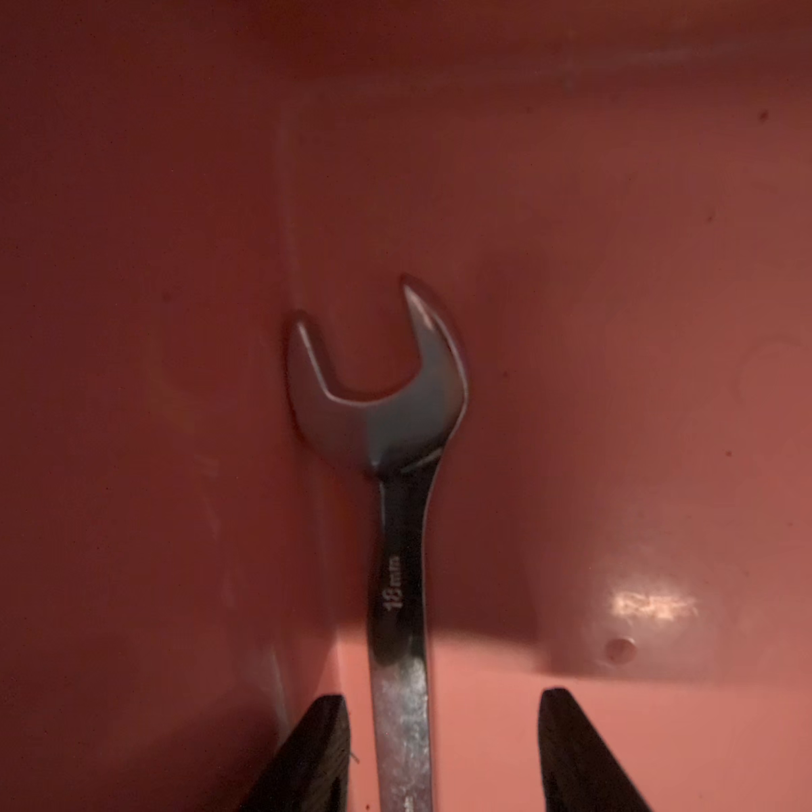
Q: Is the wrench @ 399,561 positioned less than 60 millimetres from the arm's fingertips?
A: Yes.
